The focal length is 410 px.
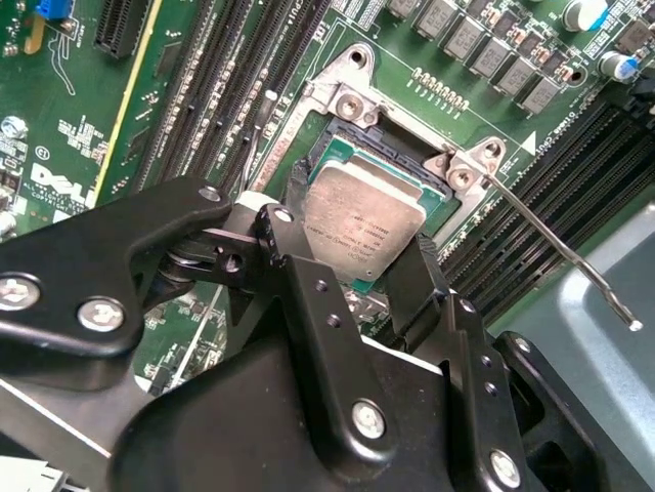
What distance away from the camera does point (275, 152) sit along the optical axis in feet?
0.470

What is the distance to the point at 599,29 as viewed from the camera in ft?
0.394

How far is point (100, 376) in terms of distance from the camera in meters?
0.059

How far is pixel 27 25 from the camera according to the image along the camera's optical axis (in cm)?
11.4

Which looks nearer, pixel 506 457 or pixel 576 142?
pixel 506 457

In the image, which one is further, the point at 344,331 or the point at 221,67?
the point at 221,67

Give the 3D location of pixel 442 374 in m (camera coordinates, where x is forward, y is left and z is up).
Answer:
(0.094, -0.027, -0.030)

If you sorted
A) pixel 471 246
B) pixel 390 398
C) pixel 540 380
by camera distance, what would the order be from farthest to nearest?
pixel 471 246 > pixel 540 380 > pixel 390 398

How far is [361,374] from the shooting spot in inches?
2.74

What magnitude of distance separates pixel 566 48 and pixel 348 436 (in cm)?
13.0

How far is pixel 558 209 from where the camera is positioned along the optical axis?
6.04 inches

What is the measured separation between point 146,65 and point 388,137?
76 millimetres

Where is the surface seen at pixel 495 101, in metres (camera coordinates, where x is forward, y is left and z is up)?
(0.132, -0.056, 0.047)

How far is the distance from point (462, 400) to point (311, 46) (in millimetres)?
108

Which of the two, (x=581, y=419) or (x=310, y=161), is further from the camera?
(x=310, y=161)

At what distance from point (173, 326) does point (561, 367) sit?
0.548 ft

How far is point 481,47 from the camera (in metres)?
0.119

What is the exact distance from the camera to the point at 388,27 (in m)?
0.122

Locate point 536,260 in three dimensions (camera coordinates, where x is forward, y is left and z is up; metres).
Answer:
(0.163, -0.085, -0.007)

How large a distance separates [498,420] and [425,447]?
0.017m

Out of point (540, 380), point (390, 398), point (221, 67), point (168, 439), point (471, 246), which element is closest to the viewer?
point (168, 439)

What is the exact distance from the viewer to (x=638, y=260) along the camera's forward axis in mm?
149
